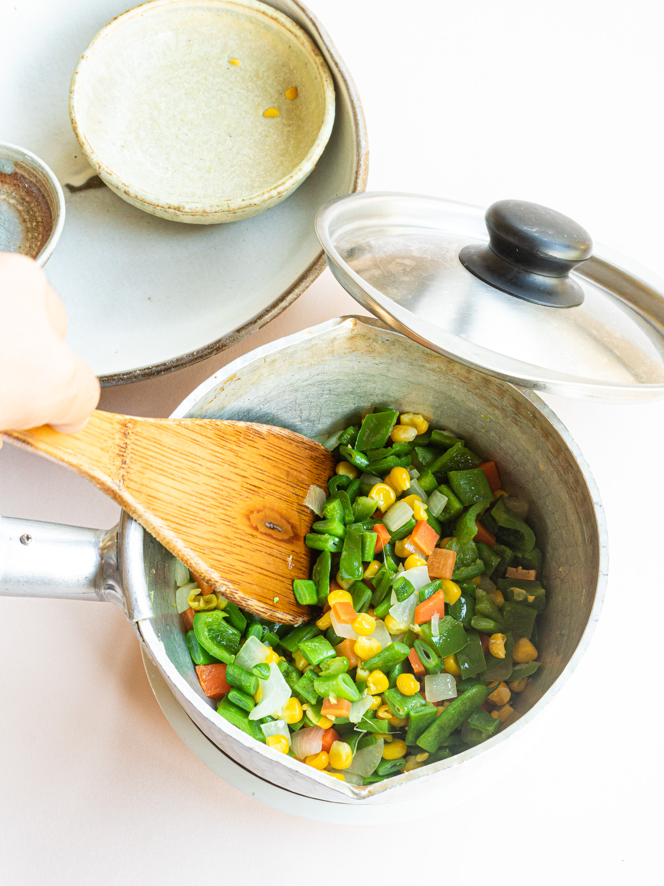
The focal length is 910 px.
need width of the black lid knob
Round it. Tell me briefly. Around 5 centimeters, I'd say.
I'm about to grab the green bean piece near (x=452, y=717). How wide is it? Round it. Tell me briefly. Approximately 1 centimeter.
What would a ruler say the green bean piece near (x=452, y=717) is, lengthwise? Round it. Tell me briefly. 4 centimeters, roughly.
